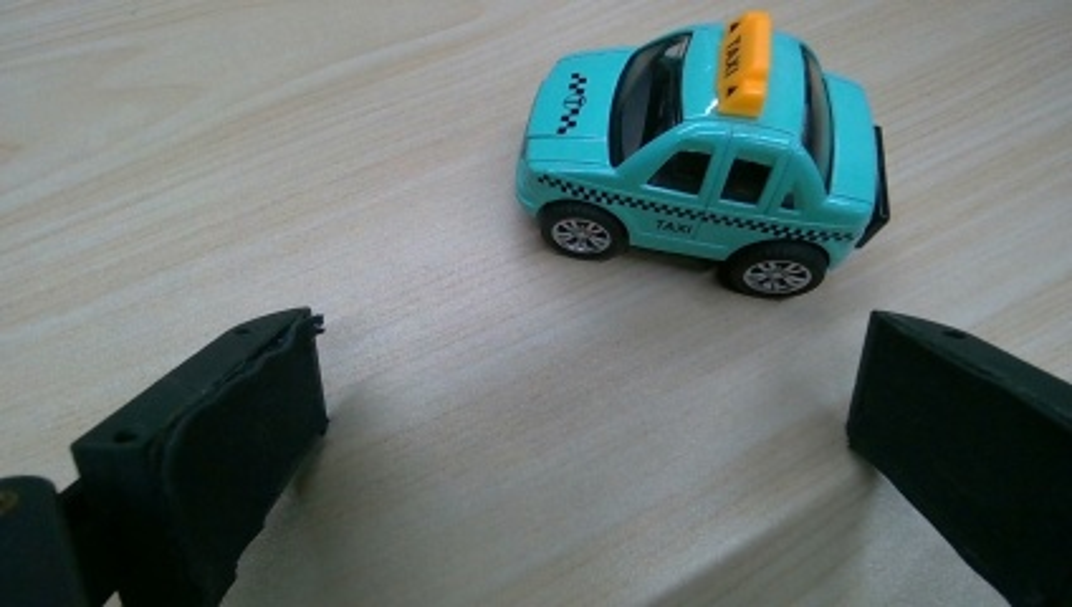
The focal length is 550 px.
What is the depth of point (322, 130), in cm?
12.9
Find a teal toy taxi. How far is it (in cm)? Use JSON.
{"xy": [701, 150], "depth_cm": 8.8}
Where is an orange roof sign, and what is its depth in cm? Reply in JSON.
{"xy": [749, 31], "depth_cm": 8.7}
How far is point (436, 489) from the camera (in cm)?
9.5
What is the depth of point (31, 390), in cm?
10.3
